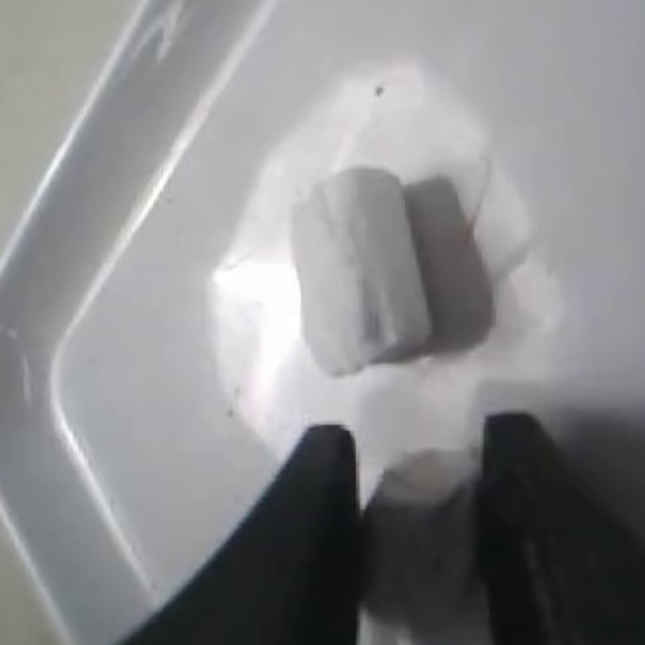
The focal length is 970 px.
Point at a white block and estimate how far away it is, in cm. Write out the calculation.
Pixel: (364, 307)
Opposite edges: (334, 176), (374, 361)
Size in pixels = √((374 - 334)² + (361 - 176)²) = 189 px
Real size ≈ 2.6 cm
Depth = focal length × real size / size in pixels = 970 × 2.6 / 189 = 13.3 cm
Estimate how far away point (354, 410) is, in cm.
15.0
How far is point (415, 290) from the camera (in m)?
0.131
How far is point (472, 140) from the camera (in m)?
0.137
